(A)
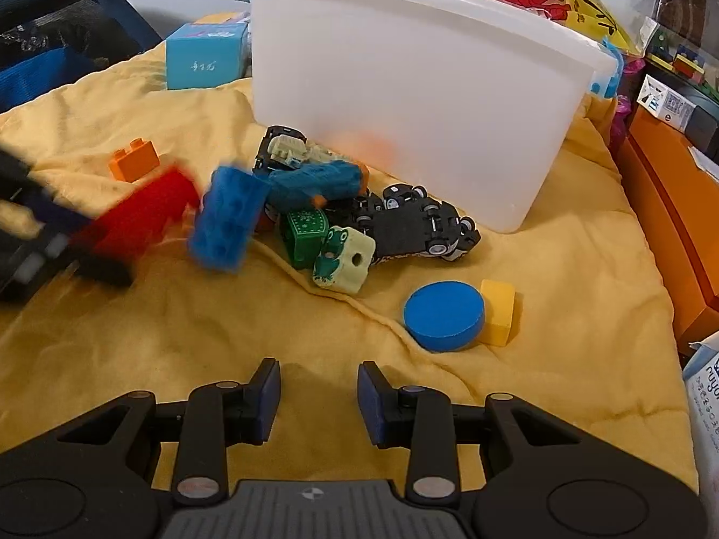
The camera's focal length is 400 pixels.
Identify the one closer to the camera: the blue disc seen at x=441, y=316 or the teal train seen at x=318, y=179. The blue disc.
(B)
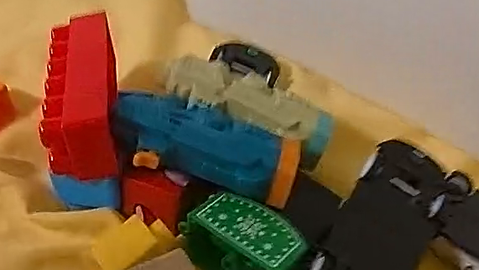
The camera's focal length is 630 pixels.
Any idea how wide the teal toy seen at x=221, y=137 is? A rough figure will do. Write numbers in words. Two centimetres.
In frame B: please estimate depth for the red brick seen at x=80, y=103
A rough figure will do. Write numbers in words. Nineteen centimetres.
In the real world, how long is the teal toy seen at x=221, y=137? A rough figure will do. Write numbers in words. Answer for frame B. Six centimetres.
